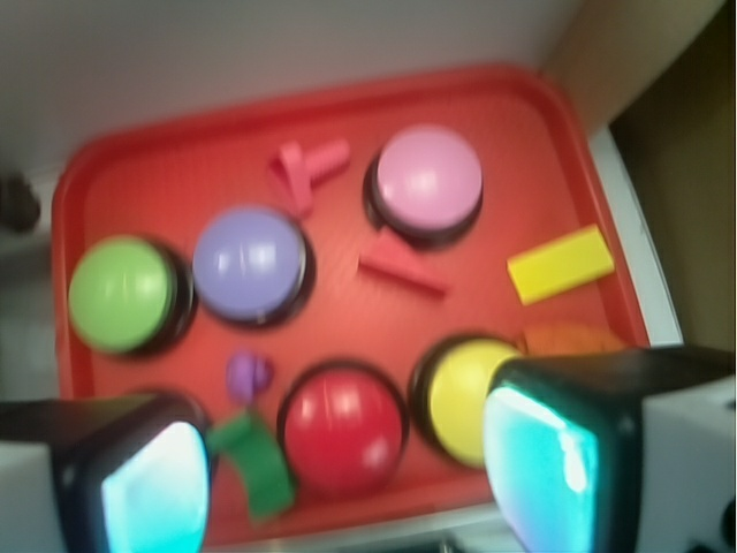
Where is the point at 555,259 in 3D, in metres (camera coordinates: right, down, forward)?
(0.147, -0.016, 0.268)

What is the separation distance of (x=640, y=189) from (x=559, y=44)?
0.135 meters

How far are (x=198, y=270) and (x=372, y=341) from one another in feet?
0.424

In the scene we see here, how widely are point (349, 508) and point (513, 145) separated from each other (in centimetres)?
29.2

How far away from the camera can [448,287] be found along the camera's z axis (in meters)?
0.256

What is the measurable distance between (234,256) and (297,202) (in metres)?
0.057

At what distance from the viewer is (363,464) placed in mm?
227

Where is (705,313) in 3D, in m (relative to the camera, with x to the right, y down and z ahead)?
(0.272, 0.024, 0.265)

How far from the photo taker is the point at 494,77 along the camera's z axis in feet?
0.975

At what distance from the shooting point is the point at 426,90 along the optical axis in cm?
29.6

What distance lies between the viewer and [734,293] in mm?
242

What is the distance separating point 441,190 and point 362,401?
0.485 ft

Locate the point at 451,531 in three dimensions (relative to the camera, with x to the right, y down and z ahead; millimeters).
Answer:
(67, 164, 240)

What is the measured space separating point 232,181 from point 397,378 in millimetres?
191

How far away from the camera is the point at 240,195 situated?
287mm

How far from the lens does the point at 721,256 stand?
246 millimetres

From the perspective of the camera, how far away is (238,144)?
0.295m

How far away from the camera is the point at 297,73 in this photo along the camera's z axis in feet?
0.919
